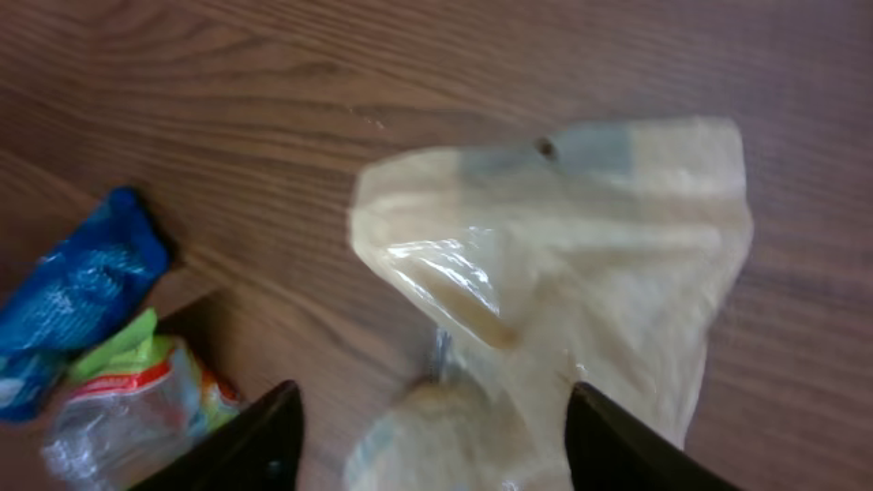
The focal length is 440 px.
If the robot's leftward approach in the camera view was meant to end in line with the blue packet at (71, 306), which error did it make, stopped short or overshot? stopped short
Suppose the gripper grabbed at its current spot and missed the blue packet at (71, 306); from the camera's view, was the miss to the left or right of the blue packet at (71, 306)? right
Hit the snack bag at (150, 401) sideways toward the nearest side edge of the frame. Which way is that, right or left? left
